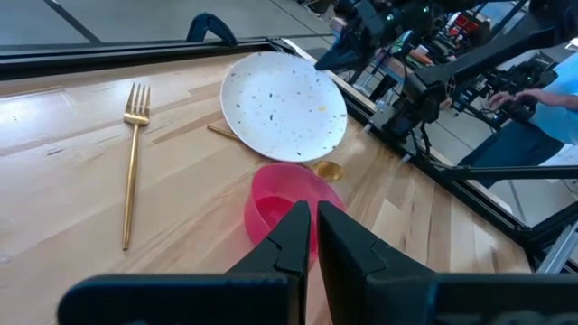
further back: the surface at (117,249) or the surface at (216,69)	surface at (216,69)
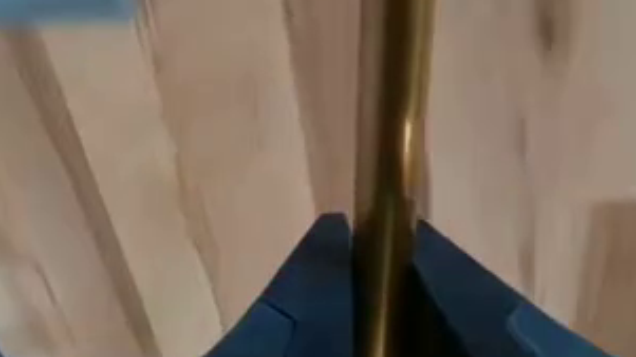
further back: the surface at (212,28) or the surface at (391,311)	surface at (212,28)
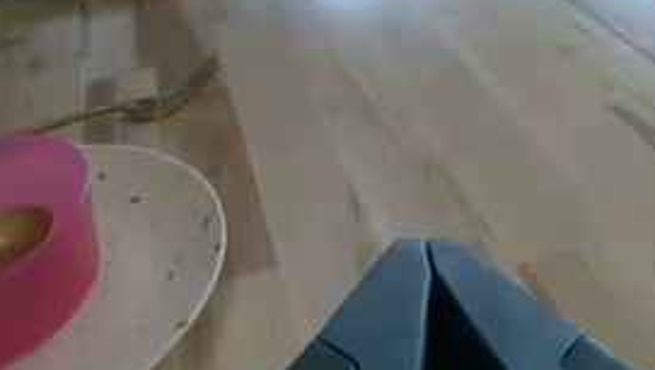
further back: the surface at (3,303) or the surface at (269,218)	surface at (269,218)
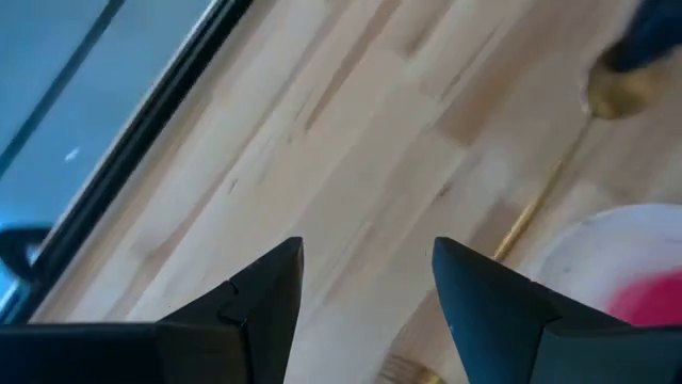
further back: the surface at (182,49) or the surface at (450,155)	surface at (182,49)
